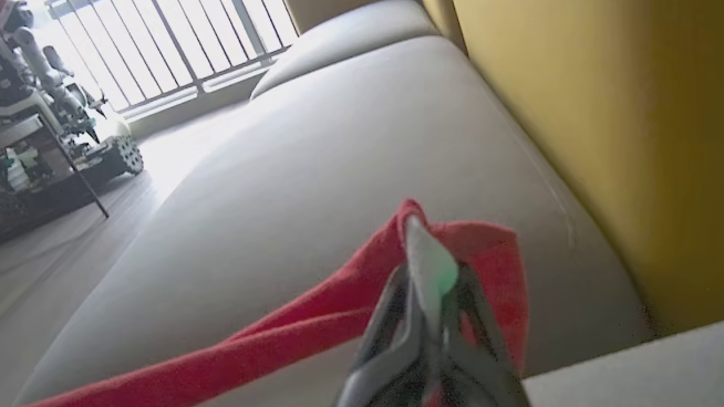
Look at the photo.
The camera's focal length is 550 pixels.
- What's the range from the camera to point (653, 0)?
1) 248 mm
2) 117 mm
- 1
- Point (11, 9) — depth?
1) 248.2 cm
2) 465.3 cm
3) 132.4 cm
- 1
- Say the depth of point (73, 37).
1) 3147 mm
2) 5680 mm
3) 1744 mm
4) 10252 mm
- 1
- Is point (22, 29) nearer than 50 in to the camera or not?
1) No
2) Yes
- 1
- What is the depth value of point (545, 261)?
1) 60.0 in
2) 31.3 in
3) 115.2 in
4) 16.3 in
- 4
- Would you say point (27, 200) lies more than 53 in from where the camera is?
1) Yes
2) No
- 1
